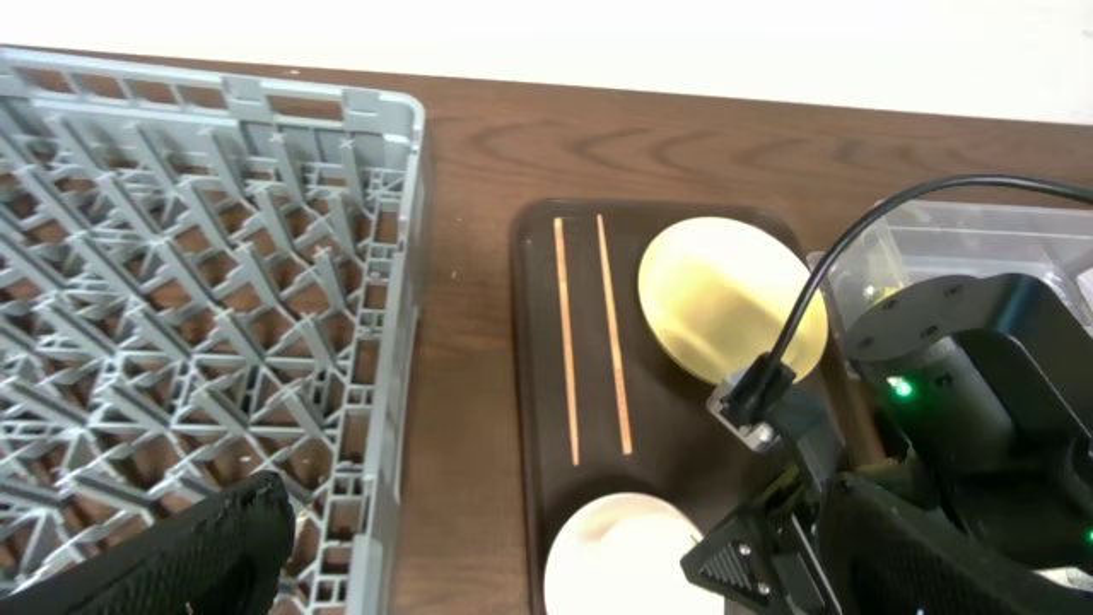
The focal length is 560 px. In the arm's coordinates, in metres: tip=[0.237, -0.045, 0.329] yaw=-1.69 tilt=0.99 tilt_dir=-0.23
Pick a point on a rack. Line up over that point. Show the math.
Rack: at (204, 292)
Going straight down, the gripper lands at: (466, 599)
Offset right in the picture ≈ -0.225 m
Offset up in the picture ≈ 0.210 m
Picture right, in the arm's axes = (cos(yaw), sin(yaw)) = (cos(-1.69), sin(-1.69)) = (-0.119, -0.993)
Picture up, in the arm's axes = (-sin(yaw), cos(yaw)) = (0.993, -0.119)
Move = offset right · picture right + offset up · picture up = -0.225 · (-0.119, -0.993) + 0.210 · (0.993, -0.119) = (0.235, 0.198) m
Goal = tip + move = (0.237, -0.045) + (0.235, 0.198) = (0.472, 0.153) m
Length of the move = √(0.235² + 0.198²) = 0.307 m
Lined up to begin with (within 0.02 m)? 0.307 ≥ 0.02, so no
